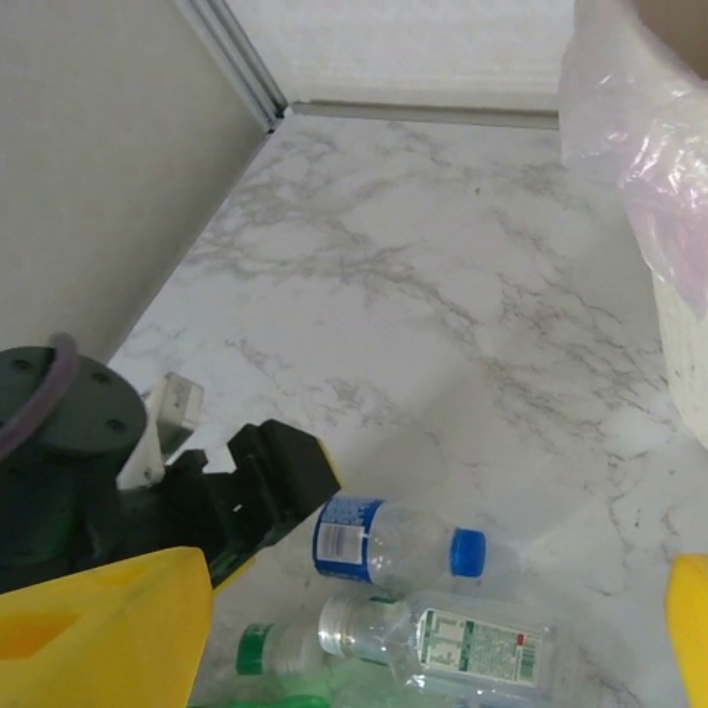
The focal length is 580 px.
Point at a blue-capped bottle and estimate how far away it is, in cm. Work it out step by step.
Location: (394, 546)
Edges: (313, 526), (483, 571)
Apparent span = √((483 - 313)² + (571 - 526)²) = 176 px
True span ≈ 11.9 cm
Distance from the camera = focal length × true span / apparent span = 580 × 11.9 / 176 = 39.2 cm
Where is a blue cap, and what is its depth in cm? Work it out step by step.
Location: (469, 545)
Edges: (468, 530), (468, 577)
Apparent span = 577 - 530 = 47 px
True span ≈ 3.0 cm
Distance from the camera = focal length × true span / apparent span = 580 × 3.0 / 47 = 37.0 cm
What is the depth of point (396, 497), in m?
0.455
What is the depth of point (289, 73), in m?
0.767
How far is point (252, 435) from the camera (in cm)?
31.1
